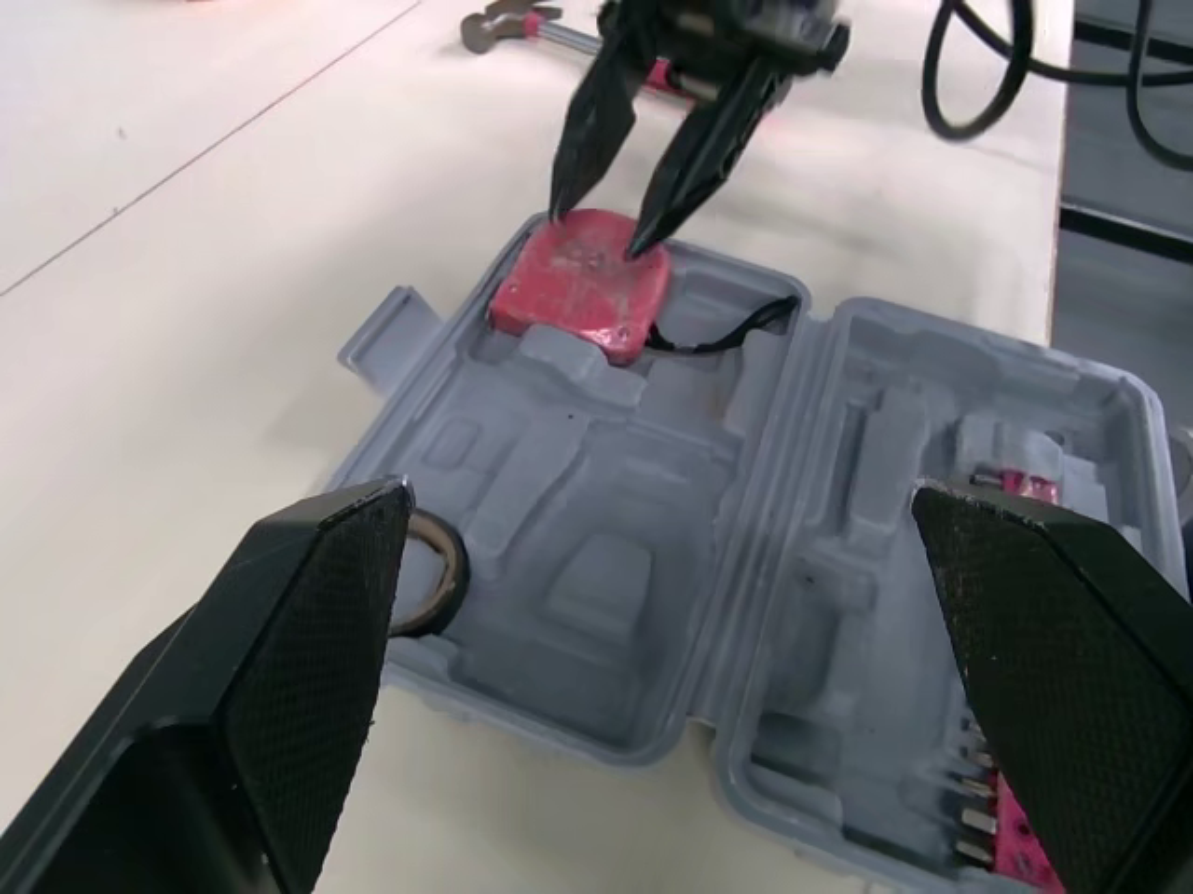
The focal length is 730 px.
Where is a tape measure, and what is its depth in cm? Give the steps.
Position in the image: (582, 284)
Endpoints: (518, 259), (663, 301)
Span in pixels = sqrt((663 - 518)^2 + (301 - 259)^2) = 151 px
Physical span ≈ 5.8 cm
Depth = focal length * physical span / span in pixels = 730 * 5.8 / 151 = 28.0 cm
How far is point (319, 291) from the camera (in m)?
0.299
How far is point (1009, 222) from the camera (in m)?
0.356
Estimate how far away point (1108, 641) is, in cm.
6.4
